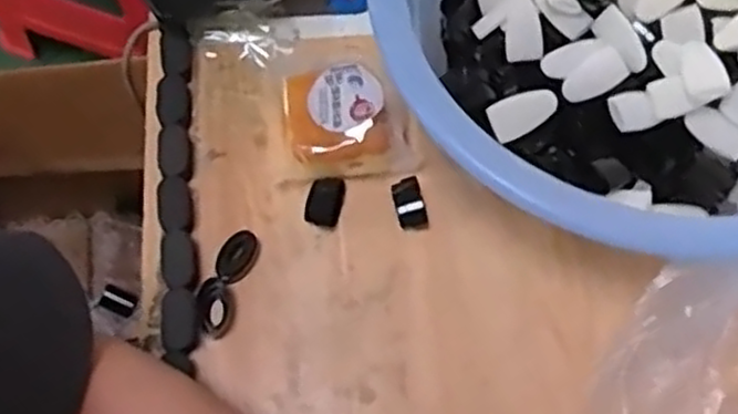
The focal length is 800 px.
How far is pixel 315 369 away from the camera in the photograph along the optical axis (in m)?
0.484

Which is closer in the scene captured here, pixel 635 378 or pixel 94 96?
pixel 635 378

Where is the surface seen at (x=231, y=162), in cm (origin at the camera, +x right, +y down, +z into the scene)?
(-9.2, -3.0, 54.2)

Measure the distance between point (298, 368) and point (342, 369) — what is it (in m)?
0.027

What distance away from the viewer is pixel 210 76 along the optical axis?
56.6 cm

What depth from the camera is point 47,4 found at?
132.0 cm

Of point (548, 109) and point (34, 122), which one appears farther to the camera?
point (34, 122)

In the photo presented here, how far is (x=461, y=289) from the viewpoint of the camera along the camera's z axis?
1.636 ft

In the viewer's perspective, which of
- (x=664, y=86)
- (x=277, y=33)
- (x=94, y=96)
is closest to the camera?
(x=664, y=86)

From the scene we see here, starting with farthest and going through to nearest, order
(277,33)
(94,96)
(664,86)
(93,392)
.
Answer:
(94,96)
(277,33)
(664,86)
(93,392)

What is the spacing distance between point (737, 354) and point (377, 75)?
27.9 cm

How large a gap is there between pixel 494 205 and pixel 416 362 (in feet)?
0.387

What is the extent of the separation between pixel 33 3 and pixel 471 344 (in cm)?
110.0

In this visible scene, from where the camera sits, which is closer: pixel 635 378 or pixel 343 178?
pixel 635 378

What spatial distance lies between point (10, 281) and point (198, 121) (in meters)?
0.213

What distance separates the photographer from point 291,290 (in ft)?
1.652

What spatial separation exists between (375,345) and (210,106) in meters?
0.203

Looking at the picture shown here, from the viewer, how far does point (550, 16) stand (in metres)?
0.530

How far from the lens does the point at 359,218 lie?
1.707 ft

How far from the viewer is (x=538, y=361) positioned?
47.1 centimetres

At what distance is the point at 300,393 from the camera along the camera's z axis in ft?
1.562

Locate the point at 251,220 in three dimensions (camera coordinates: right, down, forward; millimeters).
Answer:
(-76, 9, 524)

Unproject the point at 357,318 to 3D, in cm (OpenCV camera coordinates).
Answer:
(-0.7, 6.9, 49.8)
